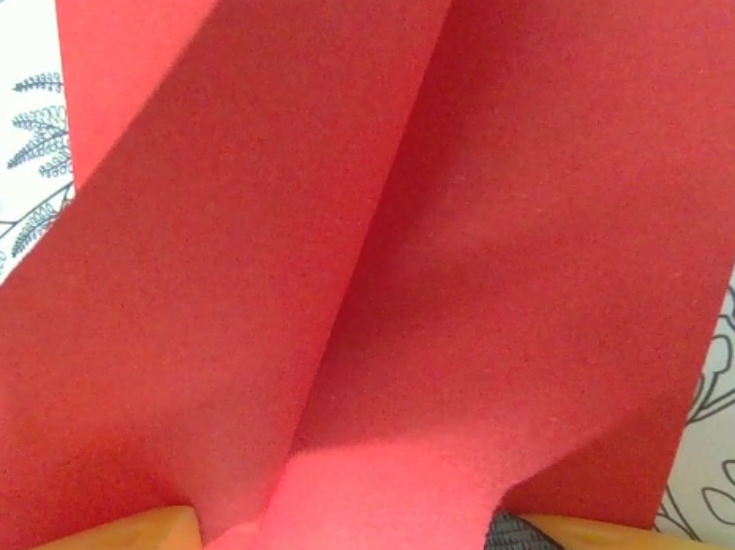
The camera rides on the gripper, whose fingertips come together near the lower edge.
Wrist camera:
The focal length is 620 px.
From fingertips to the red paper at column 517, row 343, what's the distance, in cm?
3.8 cm
